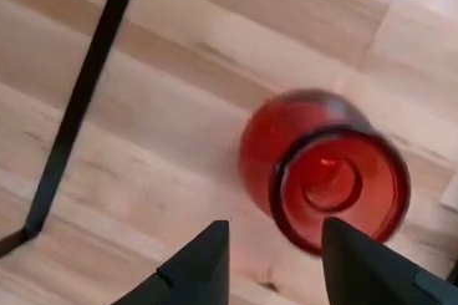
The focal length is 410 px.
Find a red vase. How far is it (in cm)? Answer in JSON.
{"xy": [322, 168], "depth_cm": 13.6}
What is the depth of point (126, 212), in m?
0.236
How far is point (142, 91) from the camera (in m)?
0.224
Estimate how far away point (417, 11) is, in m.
0.211
